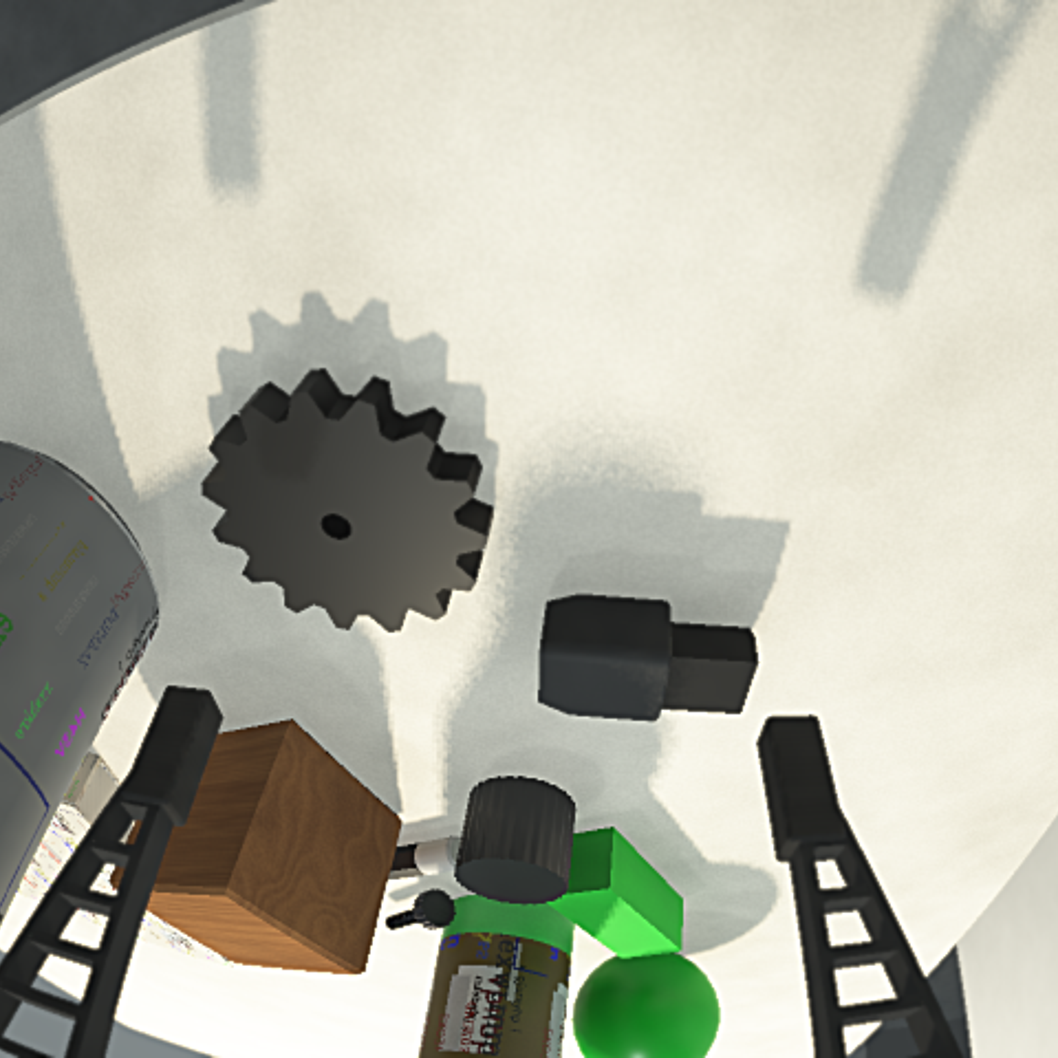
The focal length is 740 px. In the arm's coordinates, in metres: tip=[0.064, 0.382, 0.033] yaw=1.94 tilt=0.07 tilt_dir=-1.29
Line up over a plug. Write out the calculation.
Plug: pixel (640, 660)
Spot straight below the gripper: (515, 554)
Offset right in the image ≈ 0.024 m
Offset up in the image ≈ -0.007 m
Image right, in the arm's axes = (cos(yaw), sin(yaw)) = (cos(1.94), sin(1.94)) = (-0.361, 0.933)
Image up, in the arm's axes = (-sin(yaw), cos(yaw)) = (-0.933, -0.361)
Move = offset right × image right + offset up × image up = 0.024 × (-0.361, 0.933) + (-0.007) × (-0.933, -0.361) = (-0.002, 0.025) m
New position = tip + move = (0.064, 0.382) + (-0.002, 0.025) = (0.062, 0.407) m
Distance to move = √((-0.002)² + 0.025²) = 0.025 m
Lined up before moving (within 0.02 m)? 0.025 ≥ 0.02, so no
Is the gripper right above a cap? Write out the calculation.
Cap: pixel (516, 840)
Spot straight below the gripper: (515, 554)
Offset right in the image ≈ 0.002 m
Offset up in the image ≈ -0.075 m
Image right, in the arm's axes = (cos(yaw), sin(yaw)) = (cos(1.94), sin(1.94)) = (-0.361, 0.933)
Image up, in the arm's axes = (-sin(yaw), cos(yaw)) = (-0.933, -0.361)
Move = offset right × image right + offset up × image up = 0.002 × (-0.361, 0.933) + (-0.075) × (-0.933, -0.361) = (0.069, 0.029) m
New position = tip + move = (0.064, 0.382) + (0.069, 0.029) = (0.133, 0.411) m
Distance to move = √(0.069² + 0.029²) = 0.075 m
Lined up (within 0.02 m)? 0.075 ≥ 0.02, so no
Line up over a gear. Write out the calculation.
Gear: pixel (355, 481)
Spot straight below the gripper: (515, 554)
Offset right in the image ≈ -0.025 m
Offset up in the image ≈ 0.021 m
Image right, in the arm's axes = (cos(yaw), sin(yaw)) = (cos(1.94), sin(1.94)) = (-0.361, 0.933)
Image up, in the arm's axes = (-sin(yaw), cos(yaw)) = (-0.933, -0.361)
Move = offset right × image right + offset up × image up = -0.025 × (-0.361, 0.933) + 0.021 × (-0.933, -0.361) = (-0.011, -0.031) m
New position = tip + move = (0.064, 0.382) + (-0.011, -0.031) = (0.053, 0.351) m
Distance to move = √((-0.011)² + (-0.031)²) = 0.033 m
Lined up before moving (within 0.02 m)? 0.033 ≥ 0.02, so no
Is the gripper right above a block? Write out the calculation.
Block: pixel (278, 856)
Spot straight below the gripper: (515, 554)
Offset right in the image ≈ -0.053 m
Offset up in the image ≈ -0.070 m
Image right, in the arm's axes = (cos(yaw), sin(yaw)) = (cos(1.94), sin(1.94)) = (-0.361, 0.933)
Image up, in the arm's axes = (-sin(yaw), cos(yaw)) = (-0.933, -0.361)
Move = offset right × image right + offset up × image up = -0.053 × (-0.361, 0.933) + (-0.070) × (-0.933, -0.361) = (0.084, -0.024) m
New position = tip + move = (0.064, 0.382) + (0.084, -0.024) = (0.148, 0.358) m
Distance to move = √(0.084² + (-0.024)²) = 0.087 m
Lined up (within 0.02 m)? 0.087 ≥ 0.02, so no
